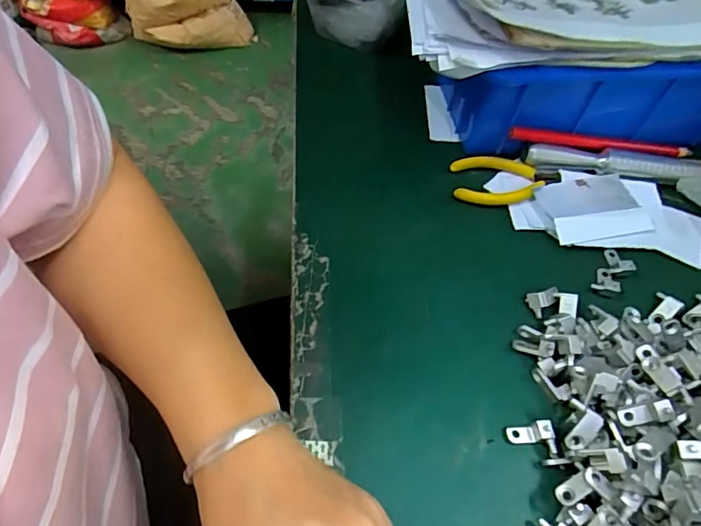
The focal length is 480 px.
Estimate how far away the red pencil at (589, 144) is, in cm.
38.2
